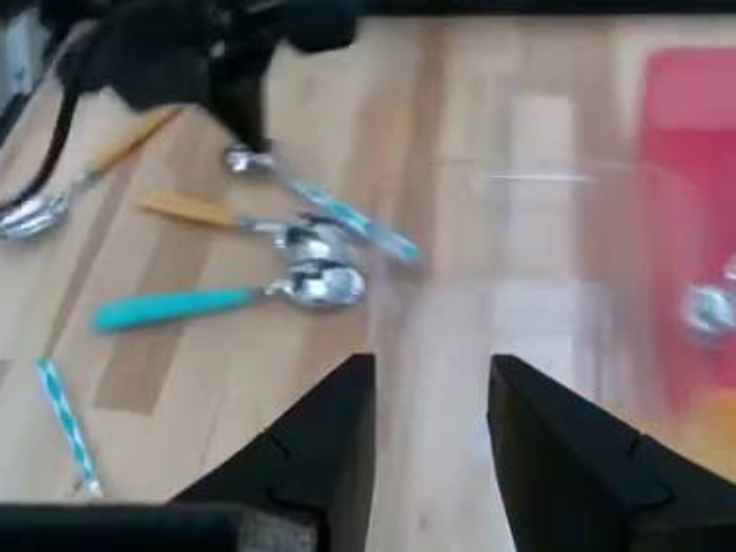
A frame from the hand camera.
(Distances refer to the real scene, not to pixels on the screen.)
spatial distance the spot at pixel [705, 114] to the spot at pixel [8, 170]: 22.5 inches
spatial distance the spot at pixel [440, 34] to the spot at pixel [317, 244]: 9.8 inches
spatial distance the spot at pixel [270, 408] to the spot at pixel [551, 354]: 7.2 inches
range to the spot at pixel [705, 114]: 18.5 inches
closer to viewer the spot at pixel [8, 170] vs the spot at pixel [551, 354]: The spot at pixel [551, 354]
